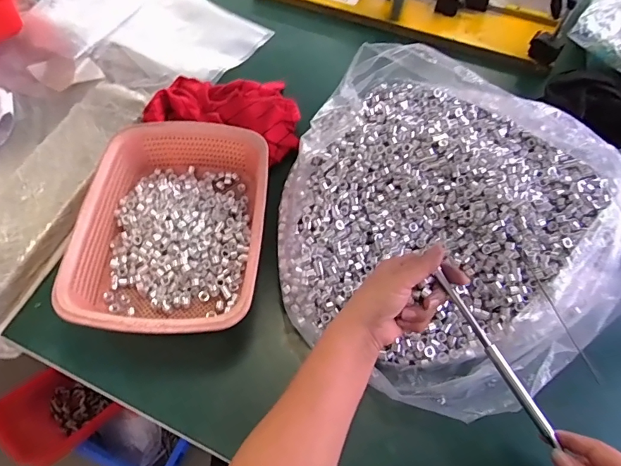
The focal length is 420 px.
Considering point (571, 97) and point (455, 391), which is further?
point (571, 97)

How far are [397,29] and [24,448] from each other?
3.855ft

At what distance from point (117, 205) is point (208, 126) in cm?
16.5

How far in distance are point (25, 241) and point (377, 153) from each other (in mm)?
470

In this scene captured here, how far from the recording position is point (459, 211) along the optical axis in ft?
1.86

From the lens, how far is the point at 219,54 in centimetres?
81.6

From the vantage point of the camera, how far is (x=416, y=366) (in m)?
0.49

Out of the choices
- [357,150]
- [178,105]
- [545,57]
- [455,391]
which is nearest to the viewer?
[455,391]

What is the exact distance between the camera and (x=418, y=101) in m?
0.64

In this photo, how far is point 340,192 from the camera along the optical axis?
578mm

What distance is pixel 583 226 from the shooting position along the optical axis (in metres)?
0.54

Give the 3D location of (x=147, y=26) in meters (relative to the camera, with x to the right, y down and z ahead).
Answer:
(-0.311, -0.391, 0.811)

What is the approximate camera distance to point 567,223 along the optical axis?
549 millimetres

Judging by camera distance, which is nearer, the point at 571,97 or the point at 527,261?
the point at 527,261

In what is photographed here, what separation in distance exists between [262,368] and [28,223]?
1.159ft

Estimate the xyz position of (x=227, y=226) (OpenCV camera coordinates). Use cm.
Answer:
(-11.3, -0.8, 57.1)

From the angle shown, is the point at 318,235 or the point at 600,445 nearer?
the point at 600,445

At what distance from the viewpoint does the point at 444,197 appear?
22.53 inches

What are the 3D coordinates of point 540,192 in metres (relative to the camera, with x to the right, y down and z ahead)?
(0.309, -0.053, 0.577)

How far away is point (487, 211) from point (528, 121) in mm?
160

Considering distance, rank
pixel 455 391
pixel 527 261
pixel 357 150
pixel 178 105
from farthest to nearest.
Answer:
pixel 178 105, pixel 357 150, pixel 527 261, pixel 455 391

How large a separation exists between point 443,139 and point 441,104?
83 millimetres

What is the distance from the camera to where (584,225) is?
54.6 centimetres
